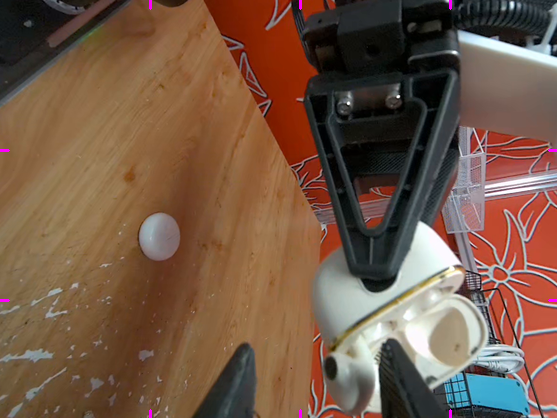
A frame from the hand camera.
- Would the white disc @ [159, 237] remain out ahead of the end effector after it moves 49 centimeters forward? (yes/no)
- No
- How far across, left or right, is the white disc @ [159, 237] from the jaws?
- 17 centimeters to the left
